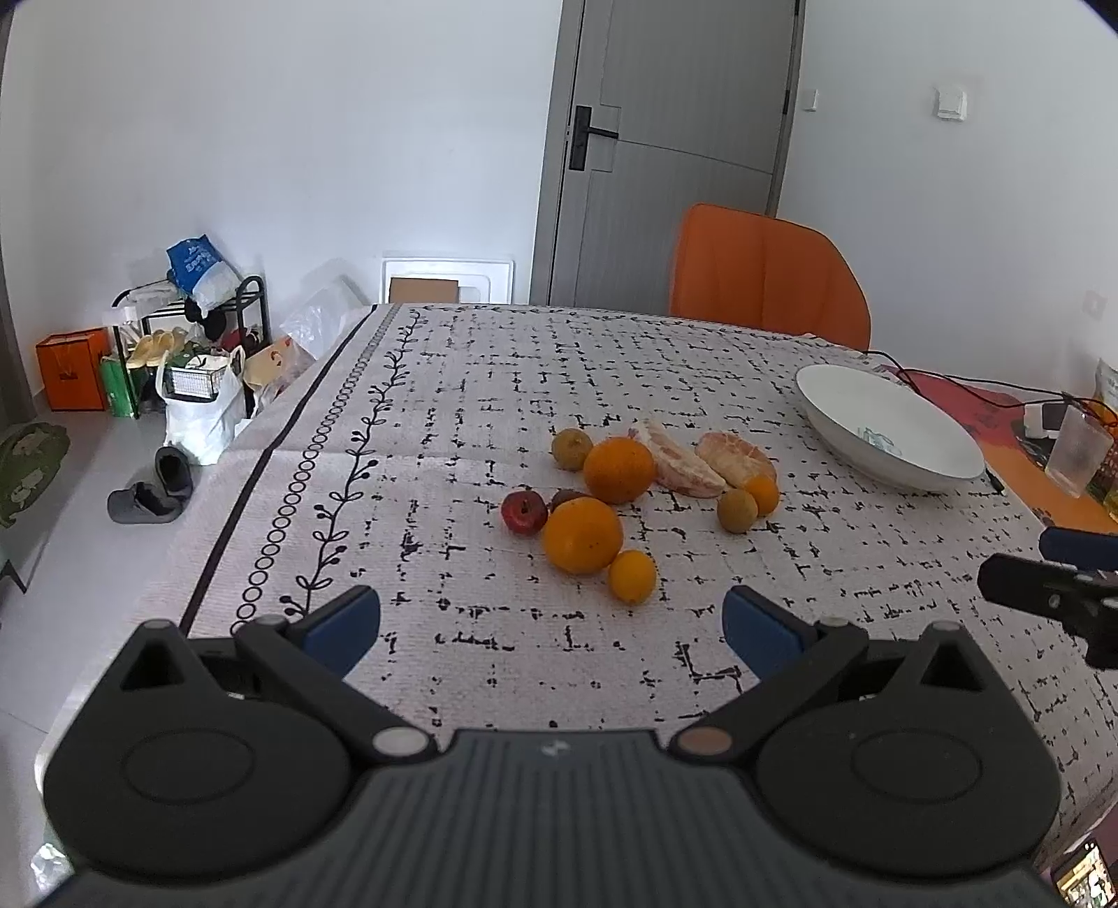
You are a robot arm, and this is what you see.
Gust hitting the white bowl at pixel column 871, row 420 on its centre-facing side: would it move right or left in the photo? right
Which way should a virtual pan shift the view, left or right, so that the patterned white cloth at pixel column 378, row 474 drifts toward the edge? right
